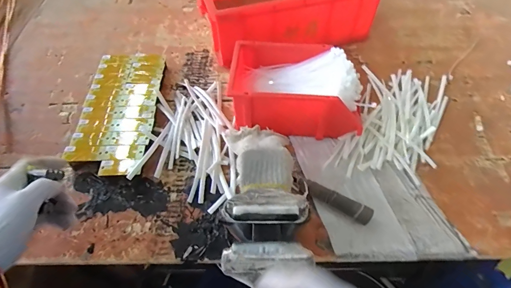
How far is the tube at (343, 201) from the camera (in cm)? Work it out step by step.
Opposite edges: (304, 180), (373, 214)
Physical span: about 12.9 cm
Span in the image = sqrt((373 - 304)^2 + (214 - 180)^2) = 77 px
Focal length: about 330 px
Distance from the camera = focal length * physical span / span in the image = 330 * 12.9 / 77 = 55.3 cm
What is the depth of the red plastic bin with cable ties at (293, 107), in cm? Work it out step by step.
Opposite edges: (234, 111), (358, 111)
Physical span: about 24.7 cm
Span in the image = 358 - 234 = 124 px
Distance from the camera = focal length * physical span / span in the image = 330 * 24.7 / 124 = 65.7 cm
